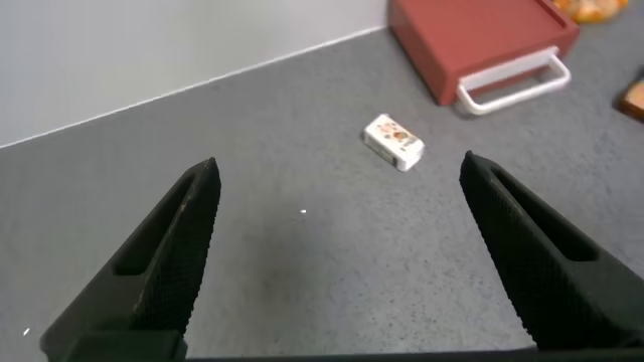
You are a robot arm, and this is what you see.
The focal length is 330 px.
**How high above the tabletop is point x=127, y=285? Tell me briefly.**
It's 37.8 centimeters up.

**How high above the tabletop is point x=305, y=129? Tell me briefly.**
Its height is 0.0 centimeters.

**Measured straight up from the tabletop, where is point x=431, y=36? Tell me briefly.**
Its height is 7.7 centimeters.

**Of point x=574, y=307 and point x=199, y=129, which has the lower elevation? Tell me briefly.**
Point x=199, y=129 is lower.

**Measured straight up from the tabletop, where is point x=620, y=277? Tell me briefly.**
It's 36.0 centimeters up.

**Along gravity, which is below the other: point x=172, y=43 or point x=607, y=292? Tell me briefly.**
Point x=172, y=43 is lower.

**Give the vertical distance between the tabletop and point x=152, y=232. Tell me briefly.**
It's 36.9 centimeters up.

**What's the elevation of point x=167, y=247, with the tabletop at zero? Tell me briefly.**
It's 37.1 centimeters up.

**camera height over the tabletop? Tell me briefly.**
It's 44.3 centimeters up.

